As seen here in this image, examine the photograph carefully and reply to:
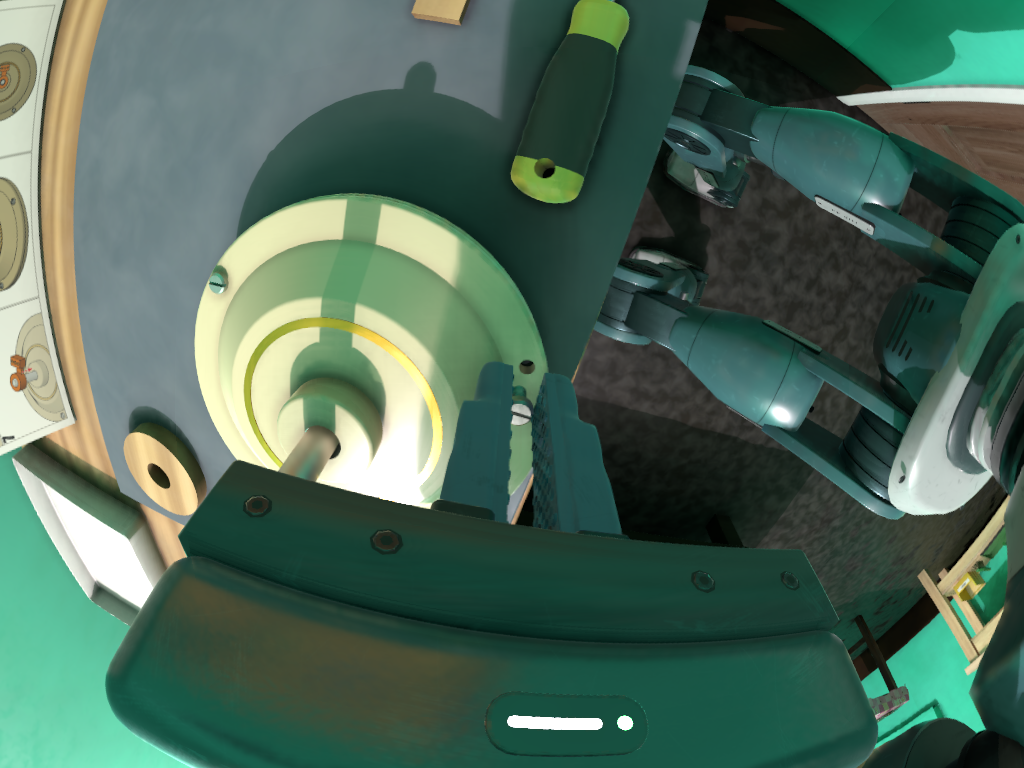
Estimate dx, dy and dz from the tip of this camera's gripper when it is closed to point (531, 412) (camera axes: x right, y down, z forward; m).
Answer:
(0.003, 0.007, -0.001)

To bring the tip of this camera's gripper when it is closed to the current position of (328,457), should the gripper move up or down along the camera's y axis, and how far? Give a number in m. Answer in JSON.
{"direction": "down", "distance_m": 0.027}

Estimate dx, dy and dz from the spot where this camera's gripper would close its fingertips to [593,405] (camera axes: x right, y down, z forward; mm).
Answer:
(217, 55, 995)

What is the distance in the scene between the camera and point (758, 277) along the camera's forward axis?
964mm

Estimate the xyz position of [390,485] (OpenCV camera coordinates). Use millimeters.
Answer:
(-59, 49, 199)

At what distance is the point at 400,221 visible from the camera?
0.160 meters

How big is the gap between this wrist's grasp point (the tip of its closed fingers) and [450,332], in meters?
0.042

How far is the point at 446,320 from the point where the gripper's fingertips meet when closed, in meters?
0.045

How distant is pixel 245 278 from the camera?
0.557 feet

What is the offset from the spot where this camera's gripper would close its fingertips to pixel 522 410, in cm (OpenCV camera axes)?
(0.0, 0.6, -0.2)

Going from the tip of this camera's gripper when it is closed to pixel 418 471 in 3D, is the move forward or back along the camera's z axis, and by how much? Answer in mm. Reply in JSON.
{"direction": "forward", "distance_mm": 42}

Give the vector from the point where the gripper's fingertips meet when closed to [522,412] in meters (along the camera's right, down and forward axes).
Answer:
(0.000, 0.007, -0.001)

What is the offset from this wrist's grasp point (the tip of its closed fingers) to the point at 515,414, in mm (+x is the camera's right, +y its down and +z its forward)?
(-3, 8, 0)

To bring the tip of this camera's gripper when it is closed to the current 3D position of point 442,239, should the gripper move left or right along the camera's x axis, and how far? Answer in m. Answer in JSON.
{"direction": "left", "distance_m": 0.031}

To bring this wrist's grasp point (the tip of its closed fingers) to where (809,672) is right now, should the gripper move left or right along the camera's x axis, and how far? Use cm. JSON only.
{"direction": "right", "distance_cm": 4.2}

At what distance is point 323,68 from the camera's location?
165mm

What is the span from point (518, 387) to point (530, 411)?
0.016 meters

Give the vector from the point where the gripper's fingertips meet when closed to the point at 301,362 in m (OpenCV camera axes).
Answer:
(-0.094, -0.012, 0.017)
